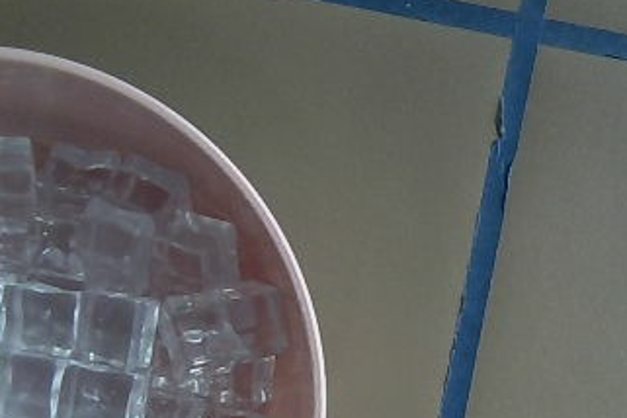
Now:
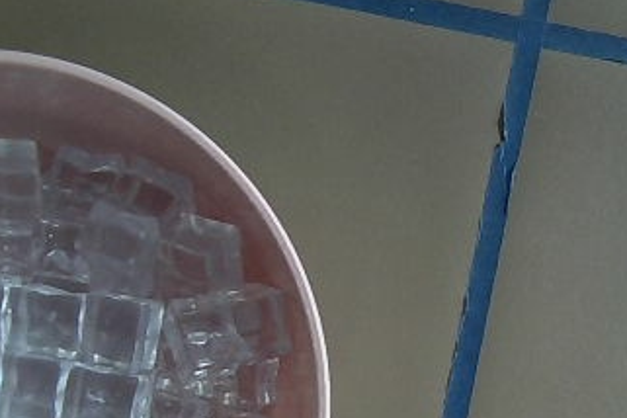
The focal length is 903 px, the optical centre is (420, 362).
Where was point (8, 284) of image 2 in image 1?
[3, 282]
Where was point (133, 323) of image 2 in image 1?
[128, 321]
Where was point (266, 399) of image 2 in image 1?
[263, 397]
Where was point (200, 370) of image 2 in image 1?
[196, 368]
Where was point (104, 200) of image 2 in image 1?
[100, 197]
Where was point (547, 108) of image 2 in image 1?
[545, 105]
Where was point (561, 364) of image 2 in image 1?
[559, 361]
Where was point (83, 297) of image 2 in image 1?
[77, 295]
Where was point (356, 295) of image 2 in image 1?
[353, 293]
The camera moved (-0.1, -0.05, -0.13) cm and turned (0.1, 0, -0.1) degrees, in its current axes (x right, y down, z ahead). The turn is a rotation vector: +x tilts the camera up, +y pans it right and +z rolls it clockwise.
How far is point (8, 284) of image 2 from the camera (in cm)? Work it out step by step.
Same point in image 1: (3, 282)
Lens distortion: small
Corrected for the turn = (3, 282) rotated by (-0.1, 0, 0.1) degrees = (3, 283)
Shift in x = 3 - 8 = -5 px, too small to triangulate
Depth ~ 30.2 cm
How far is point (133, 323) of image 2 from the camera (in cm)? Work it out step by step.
Same point in image 1: (128, 321)
Lens distortion: small
Corrected for the turn = (128, 321) rotated by (-0.1, 0, 0.1) degrees = (128, 322)
Shift in x = 128 - 133 = -5 px, too small to triangulate
Depth ~ 30.6 cm
